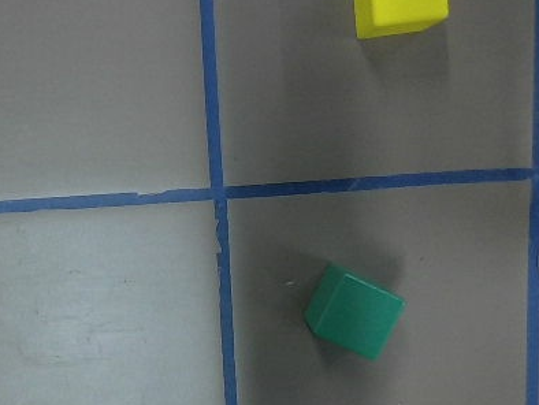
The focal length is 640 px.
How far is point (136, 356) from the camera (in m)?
0.53
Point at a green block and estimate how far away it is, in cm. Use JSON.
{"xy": [355, 314], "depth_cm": 47.0}
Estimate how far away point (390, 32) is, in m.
0.45
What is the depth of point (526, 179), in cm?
48.7
